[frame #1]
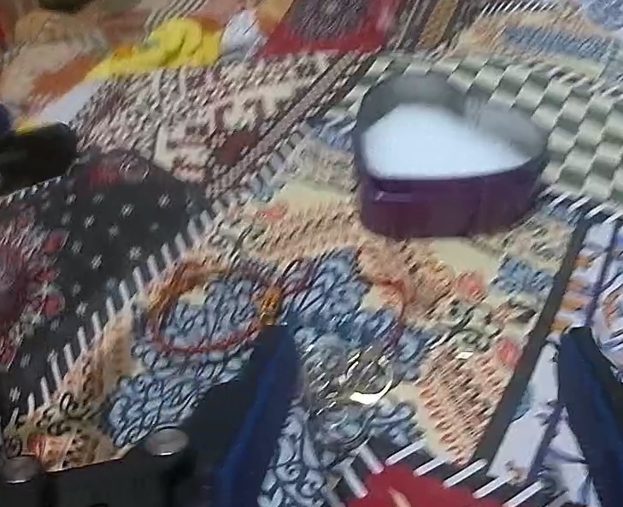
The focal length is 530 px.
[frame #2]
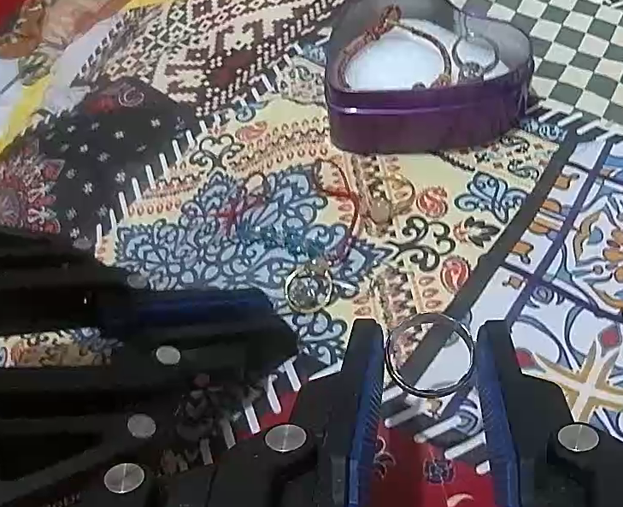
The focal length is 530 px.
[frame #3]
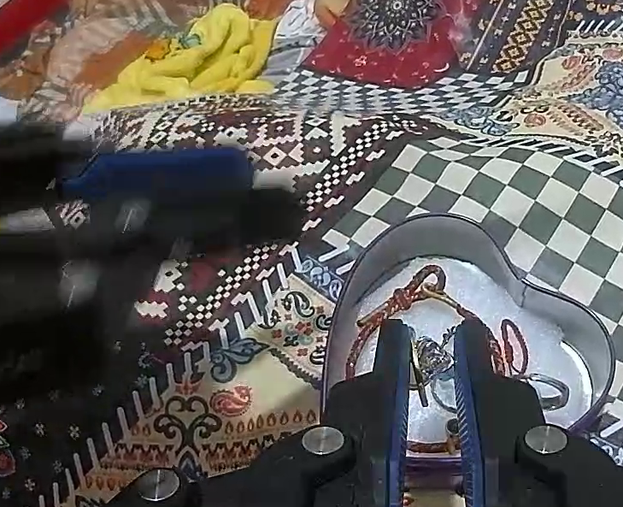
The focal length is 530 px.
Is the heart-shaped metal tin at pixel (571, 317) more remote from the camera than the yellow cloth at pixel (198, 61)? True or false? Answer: false
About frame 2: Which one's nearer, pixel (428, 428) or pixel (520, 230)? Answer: pixel (428, 428)
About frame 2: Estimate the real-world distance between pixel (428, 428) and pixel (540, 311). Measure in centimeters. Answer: around 5.6 cm
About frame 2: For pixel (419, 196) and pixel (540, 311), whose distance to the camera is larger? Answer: pixel (419, 196)
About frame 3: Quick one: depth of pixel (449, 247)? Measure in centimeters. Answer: around 19.2 cm
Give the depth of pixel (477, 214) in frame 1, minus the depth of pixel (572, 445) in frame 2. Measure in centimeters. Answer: 15.9 cm
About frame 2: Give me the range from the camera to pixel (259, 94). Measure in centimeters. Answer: around 29.2 cm
